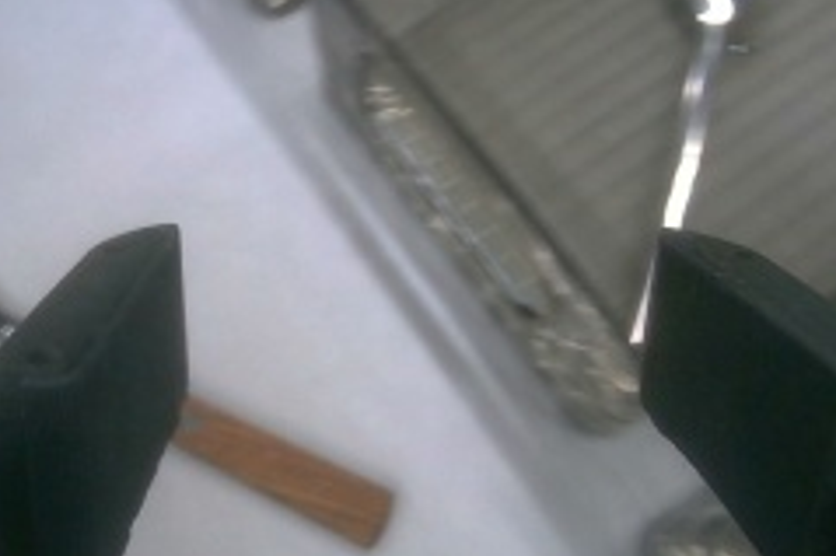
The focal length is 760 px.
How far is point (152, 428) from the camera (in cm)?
8.4
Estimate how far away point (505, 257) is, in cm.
20.8
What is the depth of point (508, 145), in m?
0.256
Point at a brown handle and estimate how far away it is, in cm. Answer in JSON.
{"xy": [334, 494], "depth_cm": 21.0}
